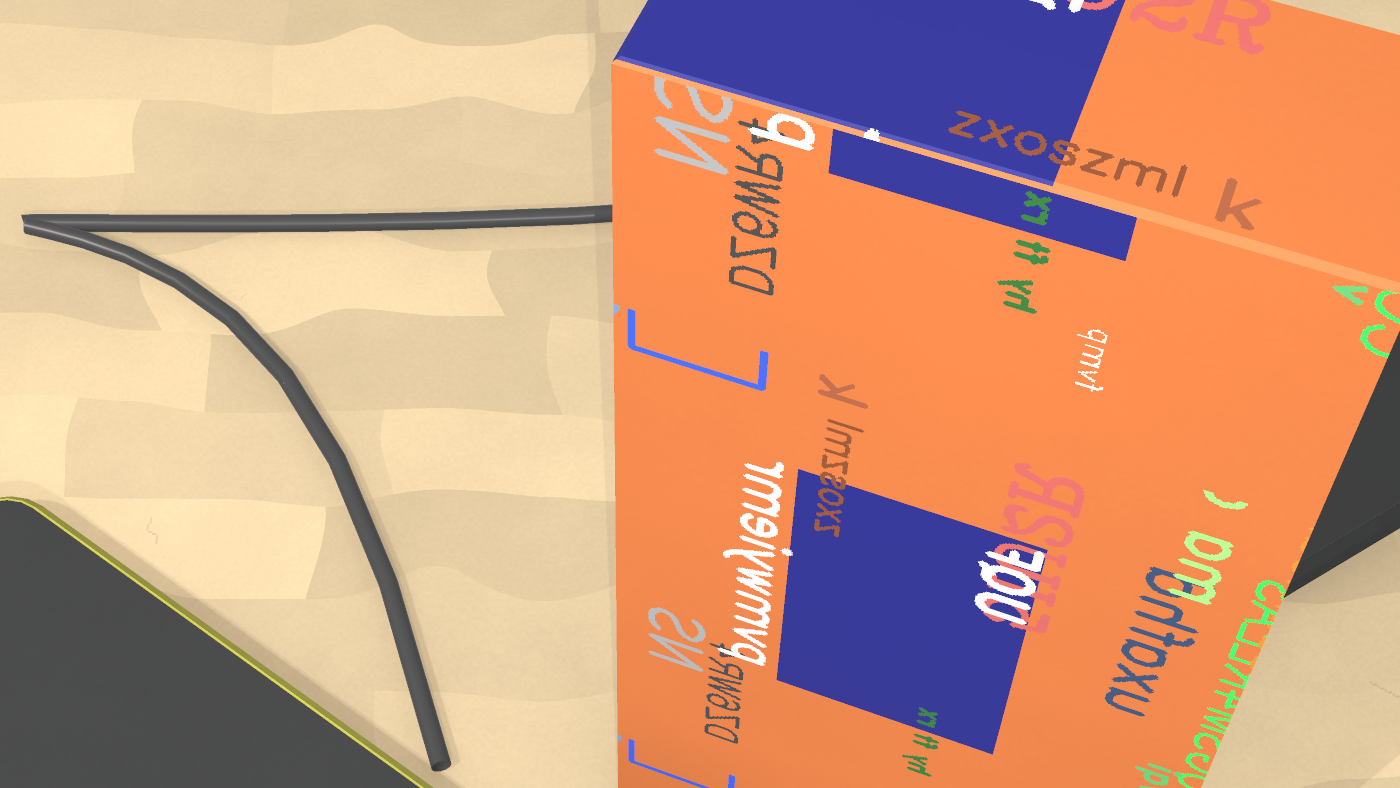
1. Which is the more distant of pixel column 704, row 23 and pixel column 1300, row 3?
Between pixel column 1300, row 3 and pixel column 704, row 23, the one that lies farther from the camera is pixel column 1300, row 3.
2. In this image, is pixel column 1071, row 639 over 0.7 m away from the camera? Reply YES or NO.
NO
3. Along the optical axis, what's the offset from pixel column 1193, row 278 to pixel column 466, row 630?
Behind pixel column 1193, row 278, at a greater camera distance, sits pixel column 466, row 630, by 0.171 m.
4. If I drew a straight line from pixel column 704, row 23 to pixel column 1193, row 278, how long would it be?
The real-world distance between pixel column 704, row 23 and pixel column 1193, row 278 is approximately 0.060 m.
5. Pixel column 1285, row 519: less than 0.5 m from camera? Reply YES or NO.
YES
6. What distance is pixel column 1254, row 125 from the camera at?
Pixel column 1254, row 125 lies at roughly 0.240 m from the camera.
